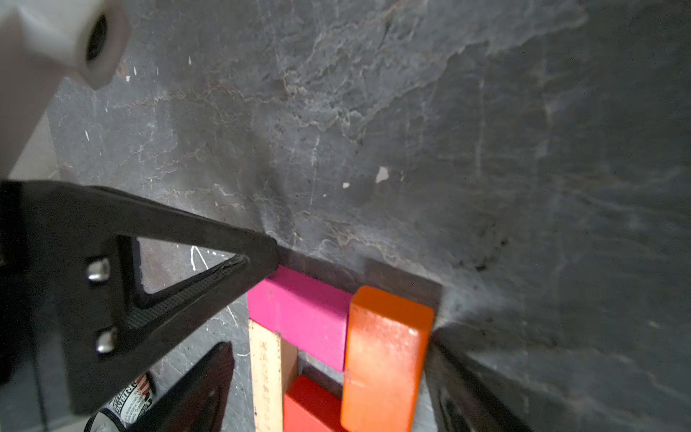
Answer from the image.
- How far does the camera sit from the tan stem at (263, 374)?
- 0.136 m.
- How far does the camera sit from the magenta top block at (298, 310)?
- 0.109 m.
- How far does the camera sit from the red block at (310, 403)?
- 0.125 m.
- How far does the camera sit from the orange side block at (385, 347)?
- 0.089 m.
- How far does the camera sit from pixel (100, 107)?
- 0.223 m.
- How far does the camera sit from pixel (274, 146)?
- 0.119 m.
